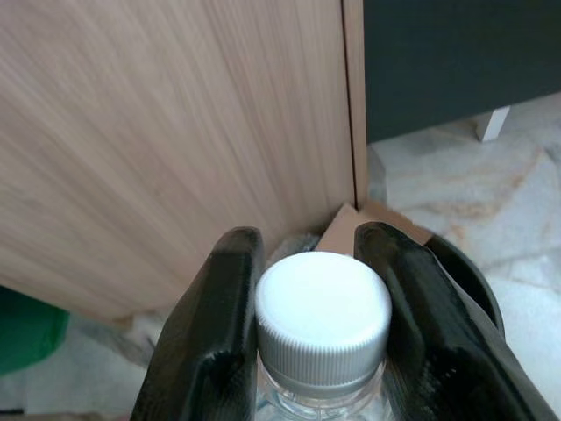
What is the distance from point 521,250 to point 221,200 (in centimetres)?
63.5

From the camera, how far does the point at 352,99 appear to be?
370 mm

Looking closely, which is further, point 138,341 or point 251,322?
point 138,341

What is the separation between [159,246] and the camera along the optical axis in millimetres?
520

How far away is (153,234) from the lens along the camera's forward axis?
1.619 feet

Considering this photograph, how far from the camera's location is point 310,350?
0.063 metres

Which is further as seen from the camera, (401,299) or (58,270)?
(58,270)

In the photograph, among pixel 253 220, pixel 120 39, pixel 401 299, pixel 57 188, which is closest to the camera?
pixel 401 299

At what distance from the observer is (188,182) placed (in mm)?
419

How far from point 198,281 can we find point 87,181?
373 mm

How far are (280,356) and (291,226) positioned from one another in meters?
0.481

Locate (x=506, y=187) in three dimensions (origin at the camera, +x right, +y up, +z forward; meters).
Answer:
(0.508, 0.047, 0.809)

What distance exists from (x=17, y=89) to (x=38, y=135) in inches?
1.97

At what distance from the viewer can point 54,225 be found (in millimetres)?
437

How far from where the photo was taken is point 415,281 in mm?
65

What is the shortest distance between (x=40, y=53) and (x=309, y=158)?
0.275m

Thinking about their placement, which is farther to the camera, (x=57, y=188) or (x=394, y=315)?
(x=57, y=188)

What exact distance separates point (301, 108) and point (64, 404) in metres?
0.871

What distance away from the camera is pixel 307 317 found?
0.221 ft

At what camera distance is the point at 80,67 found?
0.279 meters

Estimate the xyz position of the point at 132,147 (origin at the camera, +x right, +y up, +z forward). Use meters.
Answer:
(-0.152, 0.060, 0.358)

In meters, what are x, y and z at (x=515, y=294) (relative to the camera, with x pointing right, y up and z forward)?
(0.445, -0.166, 0.678)

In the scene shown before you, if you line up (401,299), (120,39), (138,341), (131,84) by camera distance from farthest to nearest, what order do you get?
(138,341), (131,84), (120,39), (401,299)
